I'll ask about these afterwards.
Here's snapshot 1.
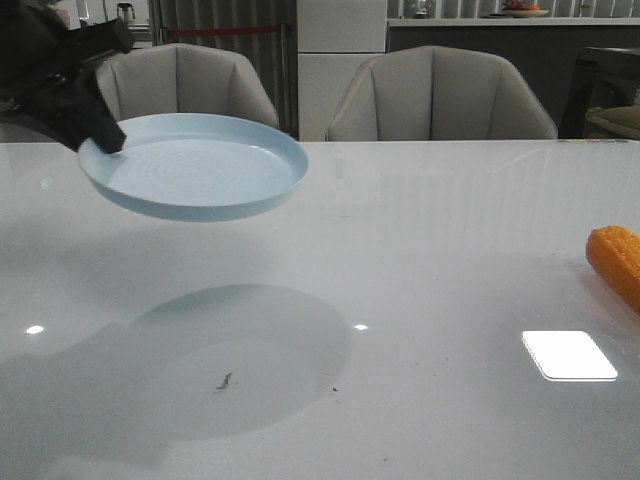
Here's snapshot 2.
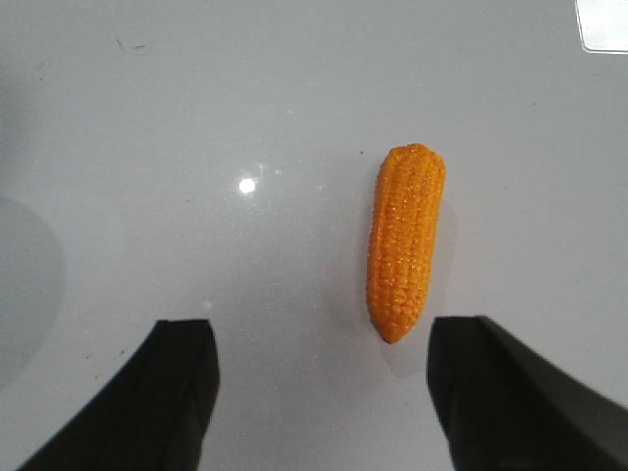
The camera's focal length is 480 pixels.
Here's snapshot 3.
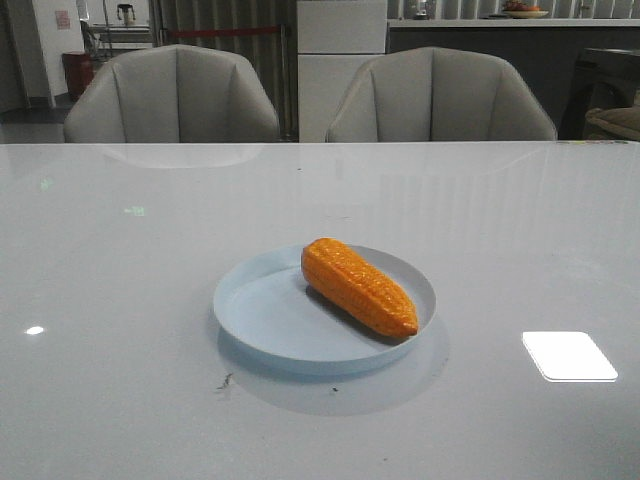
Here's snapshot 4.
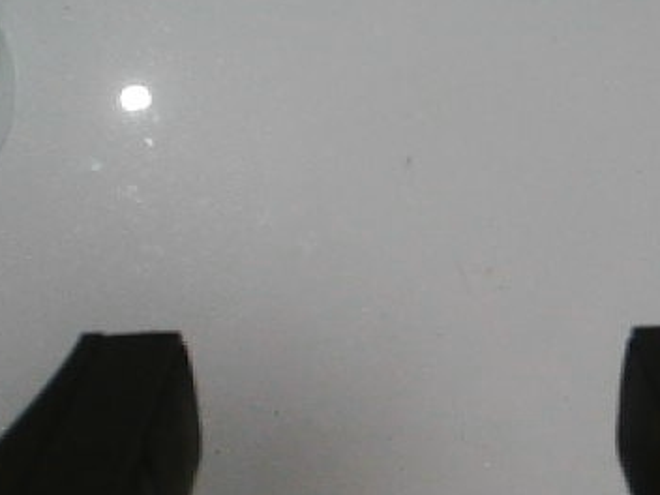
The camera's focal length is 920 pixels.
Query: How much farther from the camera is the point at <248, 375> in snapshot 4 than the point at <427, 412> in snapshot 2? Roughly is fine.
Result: 81 millimetres.
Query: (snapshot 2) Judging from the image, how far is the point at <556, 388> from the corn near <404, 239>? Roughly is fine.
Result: Around 223 millimetres.
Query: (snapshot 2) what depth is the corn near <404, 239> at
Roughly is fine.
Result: Around 303 millimetres.
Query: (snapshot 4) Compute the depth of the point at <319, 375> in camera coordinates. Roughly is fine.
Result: Around 377 millimetres.
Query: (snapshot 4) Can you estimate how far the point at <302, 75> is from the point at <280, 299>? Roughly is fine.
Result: Around 111 millimetres.
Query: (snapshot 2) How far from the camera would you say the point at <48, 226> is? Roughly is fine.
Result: Around 371 millimetres.
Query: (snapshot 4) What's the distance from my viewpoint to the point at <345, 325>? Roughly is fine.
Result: Around 385 millimetres.
